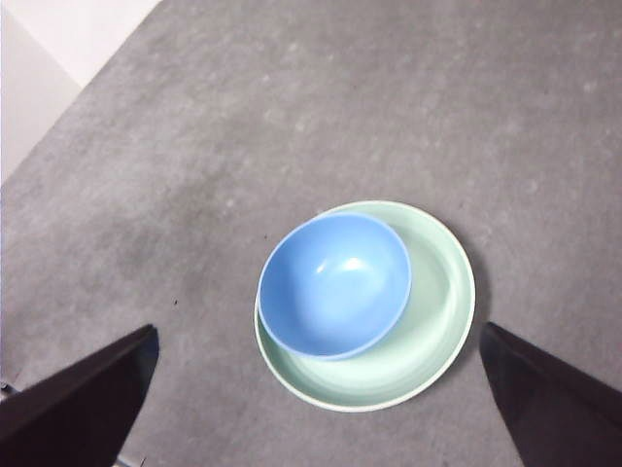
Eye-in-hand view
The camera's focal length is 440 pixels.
Which horizontal and vertical shift centers the end effector on the plate at (383, 377) in inches? No need to be exact.
Adjust 2 inches to the right and 7 inches down.
The gripper must shift which way to line up with the bowl at (333, 292), left or right?
Hmm, right.
How much more must the gripper move forward for its fingers to be level with the plate at (383, 377) in inches? No need to be exact.
8 inches.
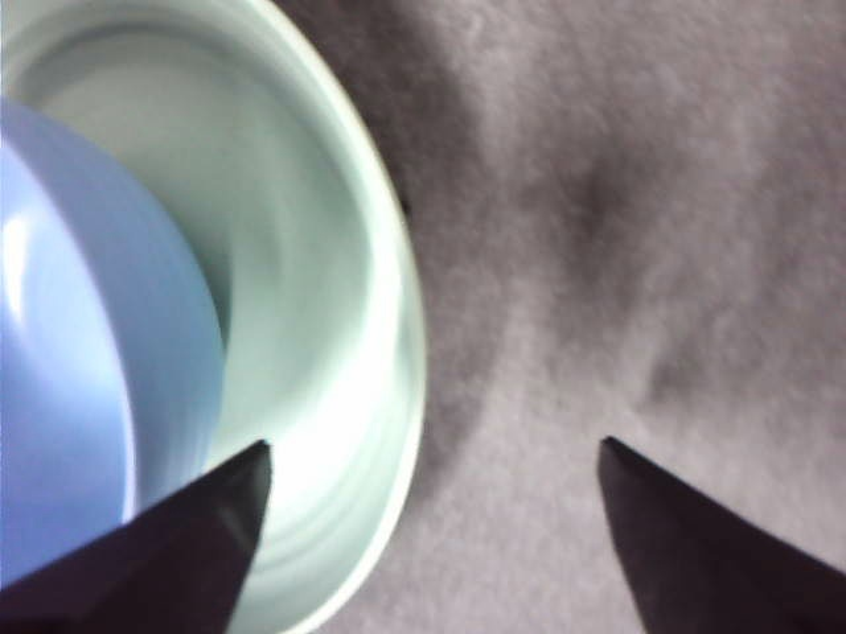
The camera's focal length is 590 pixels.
Which horizontal and vertical shift centers the end effector on the bowl at (113, 355) in inches? No need to be exact.
Adjust 2 inches to the left and 1 inch up.
The gripper must shift which way to line up with the plate at (206, 95), left or right?
Hmm, left.
How much more must the gripper move forward for its fingers to be level with the plate at (206, 95) in inches? No need to be exact.
3 inches.
